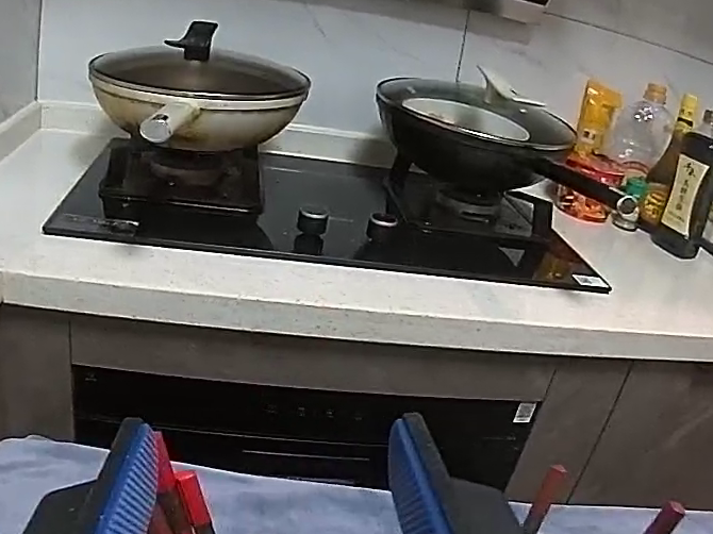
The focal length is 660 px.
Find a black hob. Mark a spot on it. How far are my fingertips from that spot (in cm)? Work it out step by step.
Where the fingertips would meet: pixel (268, 430), depth ≈ 13.1 cm
Black hob: pixel (242, 205), depth ≈ 90.5 cm
Ahead = object depth − fingertip depth = 90.5 − 13.1 = 77.4 cm
Right of the fingertips ≈ -3.8 cm
Down from the fingertips ≈ -11.0 cm
Distance = √(ahead² + right² + down²) = √(77.4² + (-3.8)² + (-11.0)²) = 78.3 cm
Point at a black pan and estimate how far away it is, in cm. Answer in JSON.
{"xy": [471, 137], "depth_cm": 84.8}
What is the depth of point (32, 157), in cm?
101.9
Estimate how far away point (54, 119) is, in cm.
118.1
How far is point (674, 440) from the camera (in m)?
0.83
